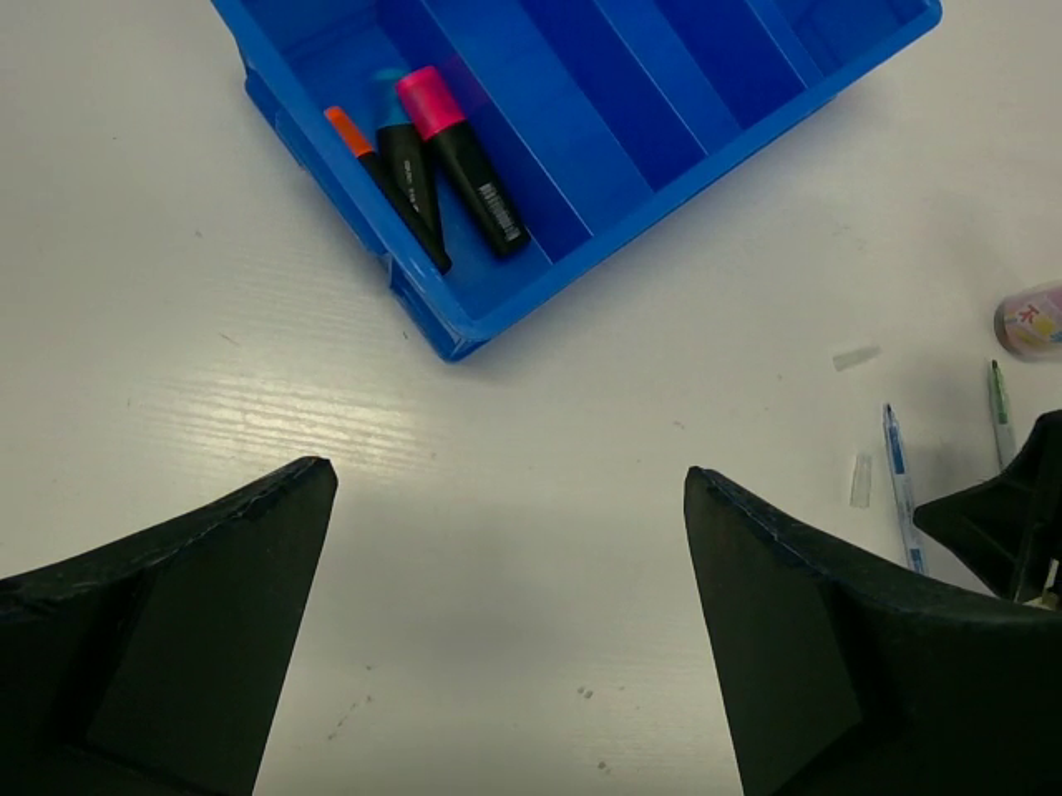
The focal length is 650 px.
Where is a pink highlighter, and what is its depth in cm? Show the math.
Position in the image: (433, 108)
Edge pixels: (412, 74), (517, 249)
Span in pixels = √((517 − 412)² + (249 − 74)²) = 204 px
Real span ≈ 10.4 cm
Depth = focal length × real span / span in pixels = 650 × 10.4 / 204 = 33.1 cm
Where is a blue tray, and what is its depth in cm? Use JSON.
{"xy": [609, 108], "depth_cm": 38.2}
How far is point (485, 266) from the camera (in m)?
0.36
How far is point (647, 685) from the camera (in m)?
0.36
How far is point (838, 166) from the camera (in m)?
0.44
